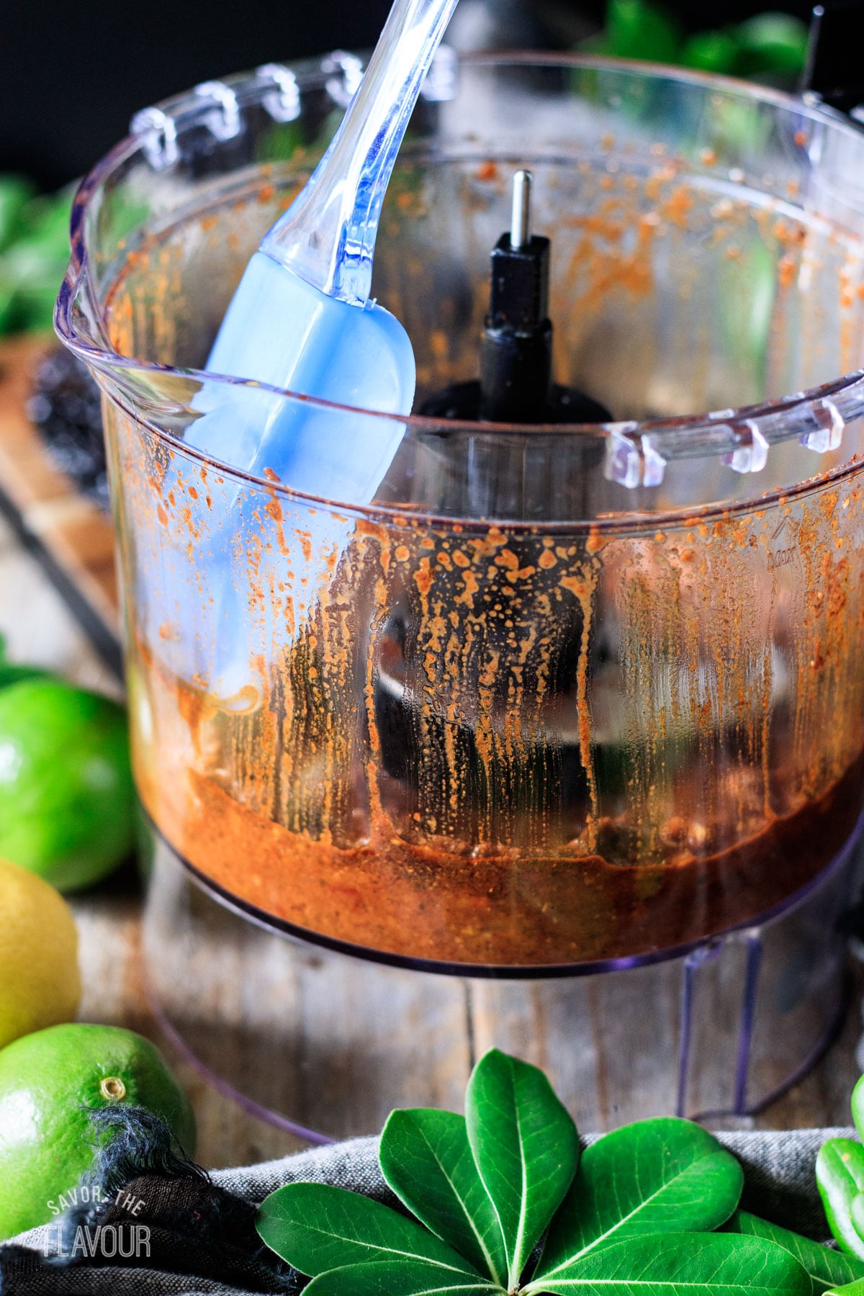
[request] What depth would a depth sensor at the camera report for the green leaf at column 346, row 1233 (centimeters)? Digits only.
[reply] 43.3
